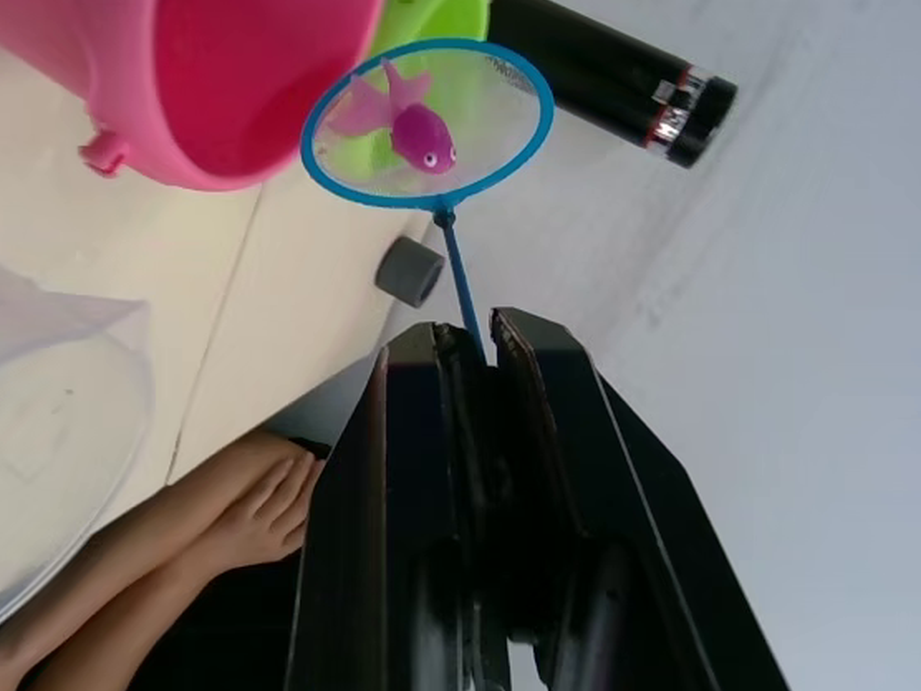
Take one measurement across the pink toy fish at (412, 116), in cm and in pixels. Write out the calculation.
Physical span ≈ 3.5 cm
Opposite edges: (350, 88), (449, 133)
Span in pixels = √((449 - 350)² + (133 - 88)²) = 109 px
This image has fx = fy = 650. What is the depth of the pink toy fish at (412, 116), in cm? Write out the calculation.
Depth = focal length × physical span / span in pixels = 650 × 3.5 / 109 = 20.9 cm
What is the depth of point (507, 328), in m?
0.08
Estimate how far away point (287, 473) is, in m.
0.69
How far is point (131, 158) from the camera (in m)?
0.16
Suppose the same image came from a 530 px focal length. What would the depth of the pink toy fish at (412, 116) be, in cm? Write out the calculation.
Depth = focal length × physical span / span in pixels = 530 × 3.5 / 109 = 17.0 cm
